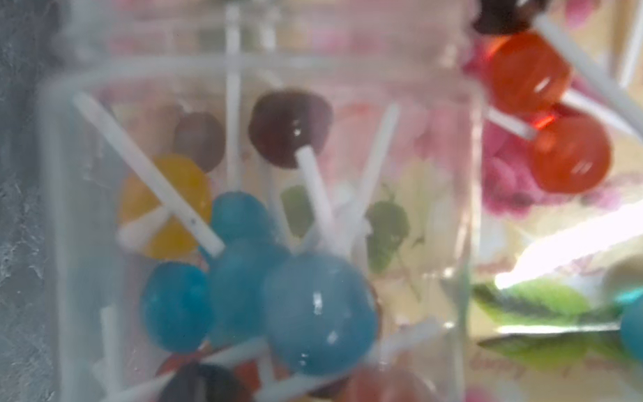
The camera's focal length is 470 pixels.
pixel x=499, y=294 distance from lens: 12 cm
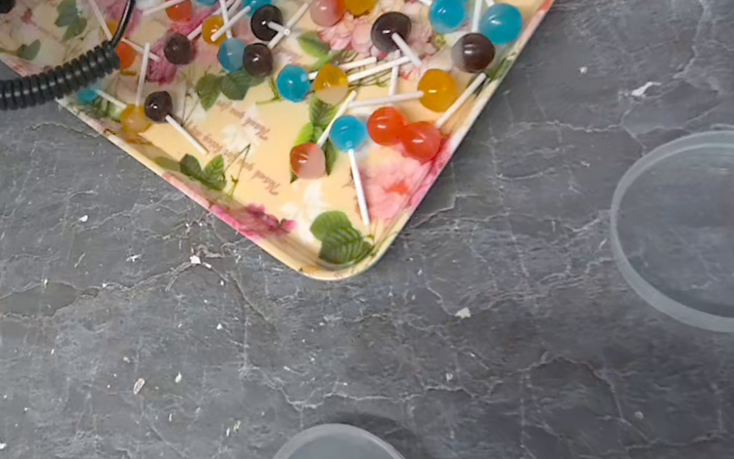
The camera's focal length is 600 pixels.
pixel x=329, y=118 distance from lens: 26 cm
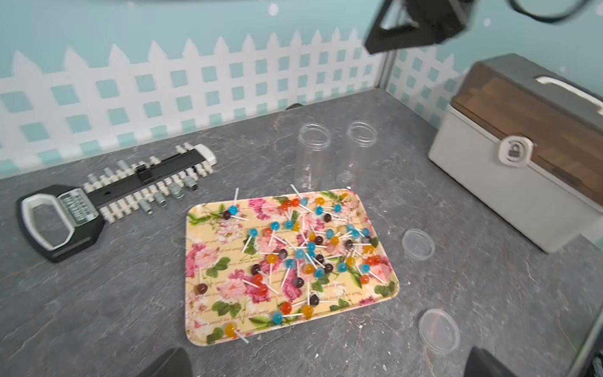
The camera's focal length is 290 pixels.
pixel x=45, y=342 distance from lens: 34 cm
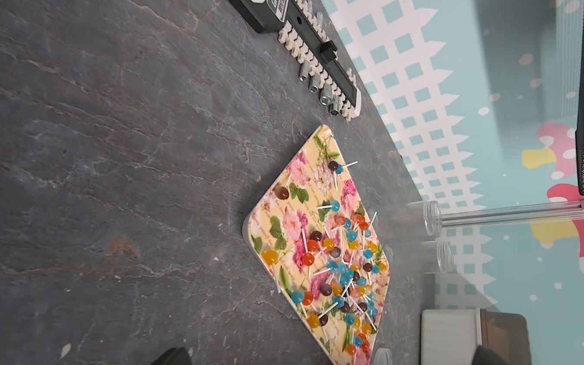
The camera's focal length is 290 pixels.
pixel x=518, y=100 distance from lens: 56 cm
